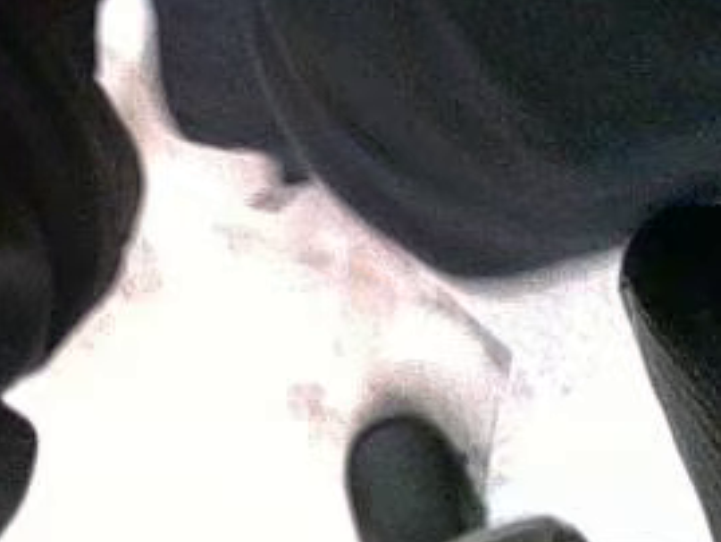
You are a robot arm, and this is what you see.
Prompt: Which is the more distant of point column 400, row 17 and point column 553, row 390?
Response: Point column 553, row 390 is deeper.

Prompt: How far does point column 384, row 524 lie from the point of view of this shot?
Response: Estimated at 57.6 cm.

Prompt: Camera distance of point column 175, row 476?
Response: Around 61.8 cm.

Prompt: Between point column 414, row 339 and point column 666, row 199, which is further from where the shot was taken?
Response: Point column 414, row 339, by depth.

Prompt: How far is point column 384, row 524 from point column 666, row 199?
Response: I get 50.3 cm.

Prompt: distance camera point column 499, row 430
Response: About 61.8 cm from the camera.

